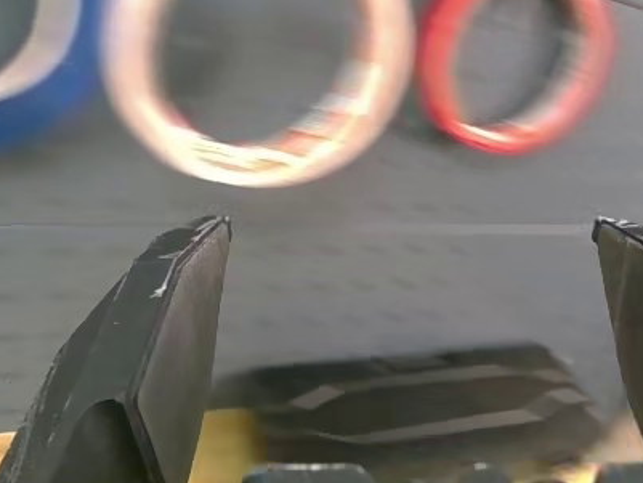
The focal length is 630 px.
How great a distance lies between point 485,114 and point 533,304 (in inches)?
5.71

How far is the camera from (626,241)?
0.360 feet

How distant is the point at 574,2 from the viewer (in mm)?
272

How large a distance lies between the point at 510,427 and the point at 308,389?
114 millimetres

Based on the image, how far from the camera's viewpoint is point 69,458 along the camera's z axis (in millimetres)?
73

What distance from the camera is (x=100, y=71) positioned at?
23.0cm

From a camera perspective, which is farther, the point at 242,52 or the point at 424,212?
the point at 424,212

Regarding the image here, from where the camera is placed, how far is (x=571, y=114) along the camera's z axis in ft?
1.002

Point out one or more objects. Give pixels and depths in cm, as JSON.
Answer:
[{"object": "white roll", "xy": [260, 37], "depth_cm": 25.2}]

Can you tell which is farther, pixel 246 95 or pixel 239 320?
pixel 239 320

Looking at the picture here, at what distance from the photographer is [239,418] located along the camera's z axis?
0.361m

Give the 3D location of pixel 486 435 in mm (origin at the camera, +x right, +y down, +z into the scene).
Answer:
(89, 104, 343)

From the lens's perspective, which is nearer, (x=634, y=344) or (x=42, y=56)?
(x=634, y=344)

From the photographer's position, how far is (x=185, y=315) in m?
0.100

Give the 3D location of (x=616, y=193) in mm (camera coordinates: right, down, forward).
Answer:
(173, -28, 360)

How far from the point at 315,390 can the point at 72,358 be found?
270 mm

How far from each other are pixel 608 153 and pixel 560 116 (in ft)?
0.188

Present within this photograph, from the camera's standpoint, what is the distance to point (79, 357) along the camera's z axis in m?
0.085
